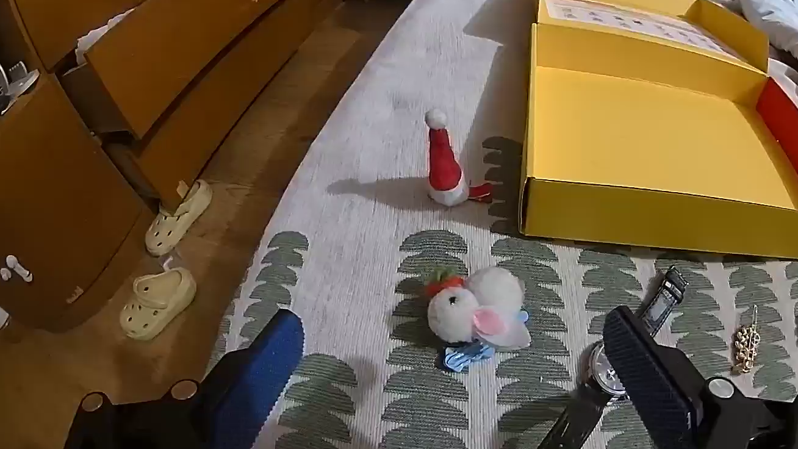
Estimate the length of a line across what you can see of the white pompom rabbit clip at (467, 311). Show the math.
Physical size ≈ 5.2 cm
Opposite edges: (427, 317), (522, 305)
Size in pixels = √((522 − 427)² + (317 − 305)²) = 96 px
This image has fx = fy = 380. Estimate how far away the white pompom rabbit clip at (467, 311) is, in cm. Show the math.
Depth = focal length × physical size ÷ size in pixels = 380 × 5.2 ÷ 96 = 20.6 cm
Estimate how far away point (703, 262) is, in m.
0.241
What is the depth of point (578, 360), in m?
0.209
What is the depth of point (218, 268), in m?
0.753
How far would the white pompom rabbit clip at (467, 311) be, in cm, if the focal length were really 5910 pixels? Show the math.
Depth = focal length × physical size ÷ size in pixels = 5910 × 5.2 ÷ 96 = 320.1 cm
